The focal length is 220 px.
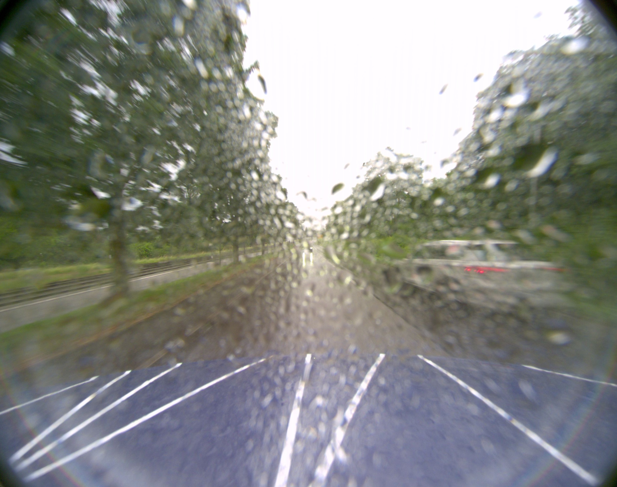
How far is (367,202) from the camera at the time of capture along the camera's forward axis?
38.8 m

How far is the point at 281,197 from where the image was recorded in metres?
27.4

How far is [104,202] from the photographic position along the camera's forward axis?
265 inches

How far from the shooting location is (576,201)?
38.8ft

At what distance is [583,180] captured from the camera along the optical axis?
15.6m

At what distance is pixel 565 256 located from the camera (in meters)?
2.84

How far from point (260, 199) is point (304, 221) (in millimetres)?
49249

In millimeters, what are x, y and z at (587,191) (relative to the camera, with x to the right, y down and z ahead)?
(17634, -3440, 13746)

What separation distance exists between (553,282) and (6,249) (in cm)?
4827

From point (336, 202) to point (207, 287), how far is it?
245 ft

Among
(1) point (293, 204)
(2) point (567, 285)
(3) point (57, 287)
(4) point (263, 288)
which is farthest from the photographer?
(1) point (293, 204)

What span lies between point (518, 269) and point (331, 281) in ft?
21.7

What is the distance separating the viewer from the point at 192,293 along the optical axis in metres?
6.71

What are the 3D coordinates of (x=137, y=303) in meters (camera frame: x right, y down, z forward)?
(-4.61, 1.54, 5.81)

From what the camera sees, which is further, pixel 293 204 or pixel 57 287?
pixel 293 204

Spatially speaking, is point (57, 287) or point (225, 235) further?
point (57, 287)

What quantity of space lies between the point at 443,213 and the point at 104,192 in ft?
78.5

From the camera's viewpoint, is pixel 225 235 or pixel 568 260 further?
pixel 225 235

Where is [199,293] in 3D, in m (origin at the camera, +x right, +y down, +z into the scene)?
(-3.58, 1.53, 7.04)

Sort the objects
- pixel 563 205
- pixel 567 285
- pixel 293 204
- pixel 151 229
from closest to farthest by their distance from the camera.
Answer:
pixel 567 285 < pixel 151 229 < pixel 563 205 < pixel 293 204

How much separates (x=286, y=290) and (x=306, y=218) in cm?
5558

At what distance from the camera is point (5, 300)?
44.2ft

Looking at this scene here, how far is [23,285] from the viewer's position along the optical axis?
16320mm
